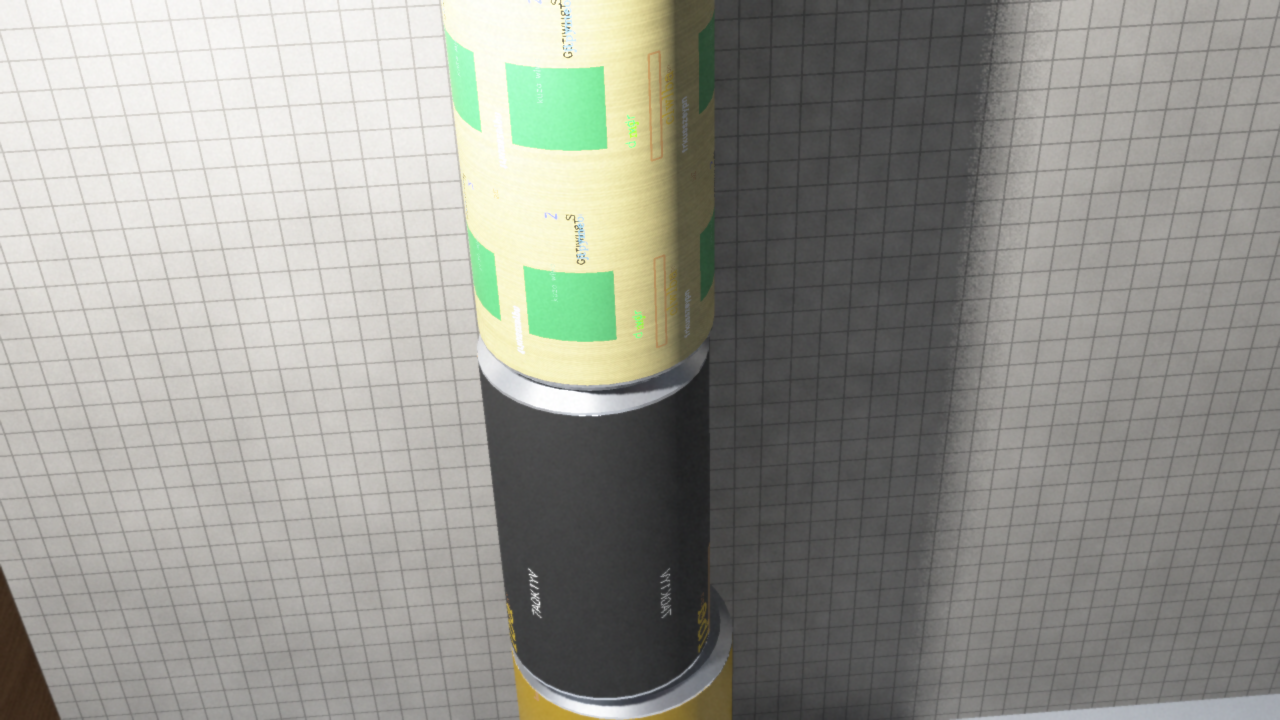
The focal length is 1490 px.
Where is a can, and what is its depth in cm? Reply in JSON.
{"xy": [603, 525], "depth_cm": 42.1}
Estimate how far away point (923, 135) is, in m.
0.474
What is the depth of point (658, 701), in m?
0.472
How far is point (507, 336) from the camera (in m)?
0.394
